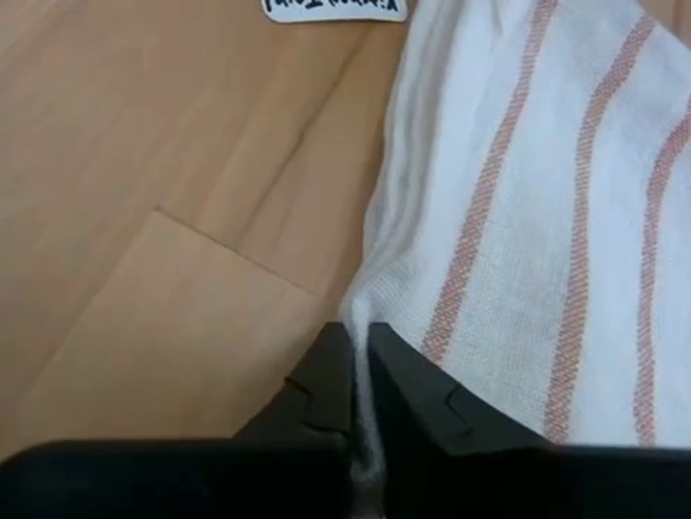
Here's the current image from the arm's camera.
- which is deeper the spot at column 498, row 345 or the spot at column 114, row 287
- The spot at column 498, row 345, it's more distant.
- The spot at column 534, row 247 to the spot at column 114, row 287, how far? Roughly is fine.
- I get 0.11 m.
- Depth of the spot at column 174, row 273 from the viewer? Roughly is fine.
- The camera is 0.10 m from the spot at column 174, row 273.
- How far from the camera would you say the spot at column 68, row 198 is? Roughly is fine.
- Depth: 0.10 m.
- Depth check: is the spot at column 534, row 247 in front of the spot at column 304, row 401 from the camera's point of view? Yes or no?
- no
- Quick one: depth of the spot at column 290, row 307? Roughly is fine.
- It's roughly 0.11 m from the lens.
